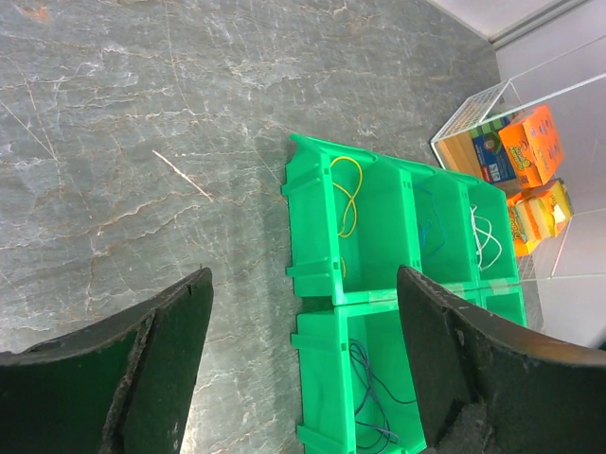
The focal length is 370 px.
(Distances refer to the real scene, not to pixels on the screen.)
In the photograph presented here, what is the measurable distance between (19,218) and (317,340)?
0.847ft

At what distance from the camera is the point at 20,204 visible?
26.6 cm

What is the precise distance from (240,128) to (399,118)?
282 millimetres

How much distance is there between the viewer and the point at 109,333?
8.4 centimetres

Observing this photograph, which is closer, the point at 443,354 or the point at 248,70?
the point at 443,354

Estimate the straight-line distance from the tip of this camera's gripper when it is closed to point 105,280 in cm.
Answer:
21.4

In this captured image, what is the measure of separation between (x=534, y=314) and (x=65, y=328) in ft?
2.603

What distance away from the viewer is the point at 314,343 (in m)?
0.350

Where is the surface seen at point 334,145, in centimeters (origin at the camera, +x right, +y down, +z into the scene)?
(2.9, -9.2, 41.5)

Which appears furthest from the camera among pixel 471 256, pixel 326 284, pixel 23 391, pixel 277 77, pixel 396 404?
pixel 471 256

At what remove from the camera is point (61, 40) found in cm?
30.1

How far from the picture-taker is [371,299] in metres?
0.352

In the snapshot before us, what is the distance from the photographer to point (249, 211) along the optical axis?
0.380 metres

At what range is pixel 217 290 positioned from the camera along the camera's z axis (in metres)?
0.346

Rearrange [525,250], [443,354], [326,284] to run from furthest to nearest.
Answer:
[525,250]
[326,284]
[443,354]

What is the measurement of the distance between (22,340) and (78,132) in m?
0.161

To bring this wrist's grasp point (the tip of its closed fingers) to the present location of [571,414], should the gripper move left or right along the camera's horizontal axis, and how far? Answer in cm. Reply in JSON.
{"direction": "right", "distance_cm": 4.2}

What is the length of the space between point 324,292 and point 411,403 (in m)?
0.162

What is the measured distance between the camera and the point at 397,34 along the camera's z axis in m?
0.604

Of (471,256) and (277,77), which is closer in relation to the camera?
(277,77)

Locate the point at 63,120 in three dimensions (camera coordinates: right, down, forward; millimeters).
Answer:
(-195, -85, 292)

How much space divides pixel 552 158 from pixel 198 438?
2.121 ft

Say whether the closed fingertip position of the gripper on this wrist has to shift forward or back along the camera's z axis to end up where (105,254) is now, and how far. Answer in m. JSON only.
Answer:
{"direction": "forward", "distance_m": 0.145}

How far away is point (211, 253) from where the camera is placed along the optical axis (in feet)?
1.143

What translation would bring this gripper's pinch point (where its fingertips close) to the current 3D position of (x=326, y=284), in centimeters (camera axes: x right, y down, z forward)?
(1.8, 3.1, 18.6)

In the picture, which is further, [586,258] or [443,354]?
[586,258]

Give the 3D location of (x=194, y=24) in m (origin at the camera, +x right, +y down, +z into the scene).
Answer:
(-0.118, -0.210, 0.379)
